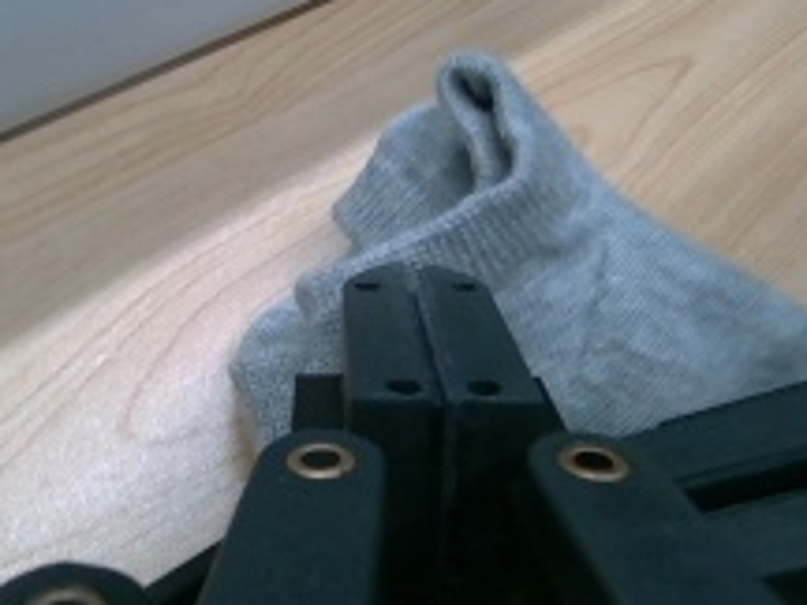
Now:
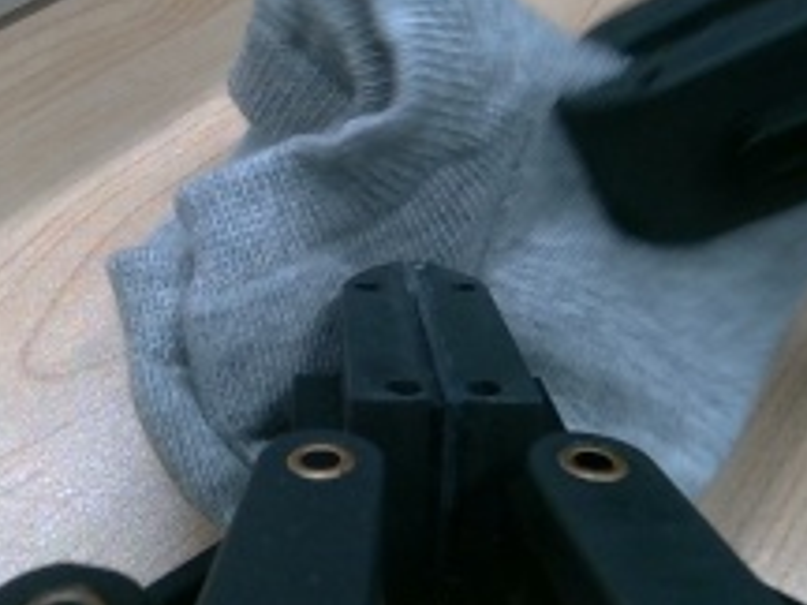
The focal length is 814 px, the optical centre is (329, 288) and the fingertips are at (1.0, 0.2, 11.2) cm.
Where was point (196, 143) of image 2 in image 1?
[282, 226]
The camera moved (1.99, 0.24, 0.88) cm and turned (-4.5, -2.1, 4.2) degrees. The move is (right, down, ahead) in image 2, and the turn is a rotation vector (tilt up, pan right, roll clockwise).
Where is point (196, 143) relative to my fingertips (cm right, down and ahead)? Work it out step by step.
Match in image 1: (282, 226)
Lens distortion: small
Corrected for the turn = (282, 226) rotated by (4.5, 2.1, -4.2) degrees = (305, 164)
Disparity in x = 305 - 196 = 109 px
Pixels from centre = 305 - 329 = -24 px
Depth = (focal length × move right - pixels from centre × move ahead) / disparity = (814 × 1.99 - (-24) × 0.88) / 109 = (1619.86 - (-21.12)) / 109 = 1640.98 / 109 = 15.1 cm
Right of the camera = (x - centre x) × depth / focal length = (196 - 329) × 15.1 / 814 = -2.5 cm
Down from the camera = (y - centre y) × depth / focal length = (143 - 288) × 15.1 / 814 = -2.7 cm
From the fingertips = (right, down, depth) - fingertips = (-2.5, -2.7, 15.1) - (1.0, 0.2, 11.2) = (-3.5, -2.9, 3.9) cm
Is that point where the fingertips would close? no
